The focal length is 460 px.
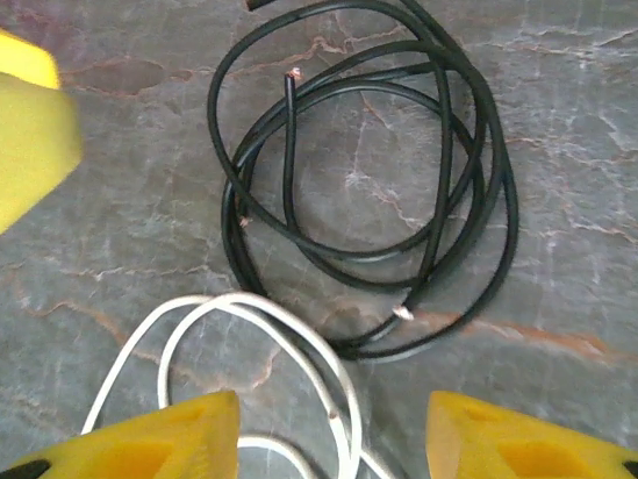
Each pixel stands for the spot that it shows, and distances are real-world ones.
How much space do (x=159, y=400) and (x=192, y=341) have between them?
0.023 m

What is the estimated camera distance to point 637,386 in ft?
0.365

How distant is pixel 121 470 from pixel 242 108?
0.131 metres

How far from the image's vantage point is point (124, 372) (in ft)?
0.550

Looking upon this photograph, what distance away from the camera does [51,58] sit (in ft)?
0.441

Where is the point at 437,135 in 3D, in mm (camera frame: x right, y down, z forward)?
(37, -33, 142)

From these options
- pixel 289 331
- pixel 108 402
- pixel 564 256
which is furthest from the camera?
pixel 108 402

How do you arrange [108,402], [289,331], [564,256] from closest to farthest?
[564,256] → [289,331] → [108,402]

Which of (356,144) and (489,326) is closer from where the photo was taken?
(489,326)

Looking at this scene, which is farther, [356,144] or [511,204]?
[356,144]

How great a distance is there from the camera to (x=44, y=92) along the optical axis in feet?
0.270

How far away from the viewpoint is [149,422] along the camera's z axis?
0.251 ft

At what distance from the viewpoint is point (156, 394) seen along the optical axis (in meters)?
0.161

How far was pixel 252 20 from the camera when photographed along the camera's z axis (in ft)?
0.581

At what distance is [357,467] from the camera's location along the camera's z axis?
130 millimetres

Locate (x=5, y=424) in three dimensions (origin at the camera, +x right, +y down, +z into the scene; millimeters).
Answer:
(-126, 74, 184)

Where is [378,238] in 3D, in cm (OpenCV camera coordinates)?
(1.9, 0.0, 14.3)

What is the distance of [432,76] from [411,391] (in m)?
0.099

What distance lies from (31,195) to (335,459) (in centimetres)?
10.7

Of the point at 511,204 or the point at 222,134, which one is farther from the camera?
the point at 222,134

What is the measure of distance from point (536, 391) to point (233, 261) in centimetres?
10.0

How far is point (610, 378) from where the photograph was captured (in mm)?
114

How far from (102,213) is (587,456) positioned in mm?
181
